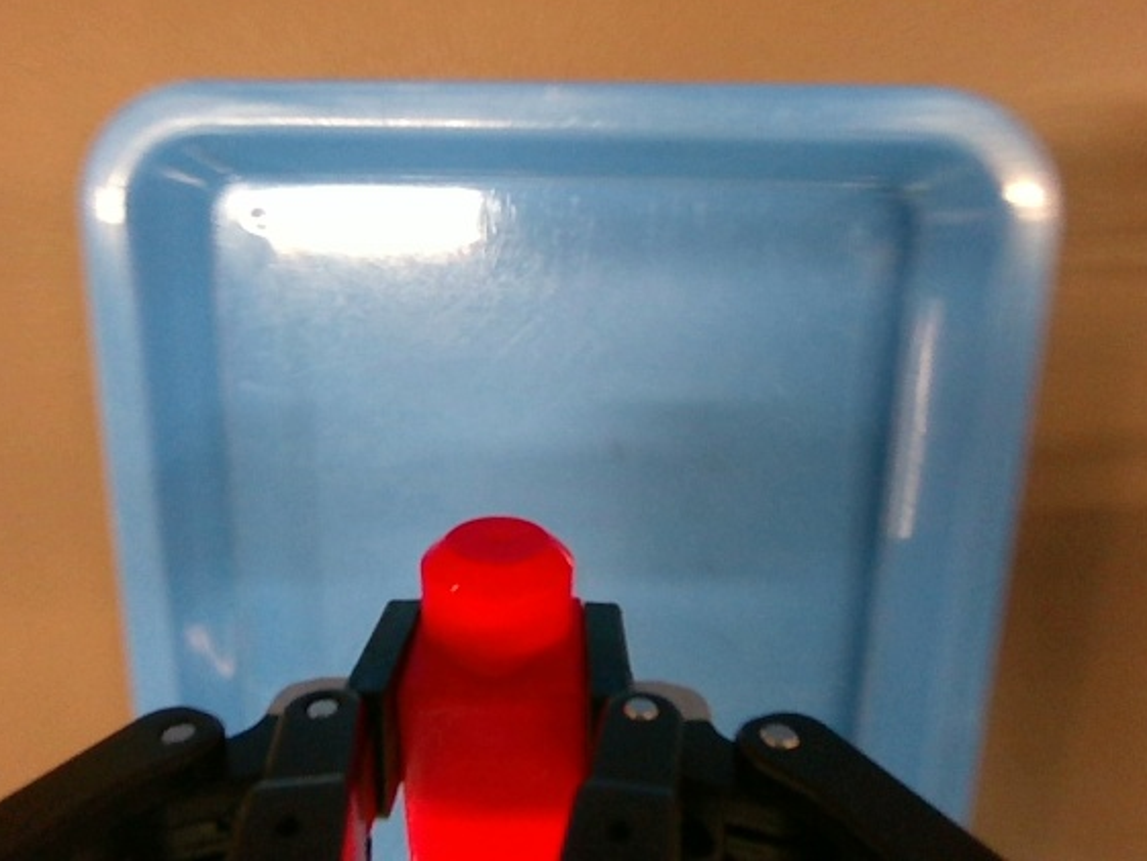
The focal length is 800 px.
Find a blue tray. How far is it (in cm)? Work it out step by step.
Pixel: (710, 330)
Edge pixels: (98, 349), (1021, 462)
Size in the image = √((1021 - 98)² + (462 - 349)²) = 930 px
Actual size ≈ 26.1 cm
Distance from the camera = focal length · actual size / size in the image = 800 · 26.1 / 930 = 22.5 cm
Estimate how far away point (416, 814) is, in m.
0.13
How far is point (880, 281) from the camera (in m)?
0.24
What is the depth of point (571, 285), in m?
0.24
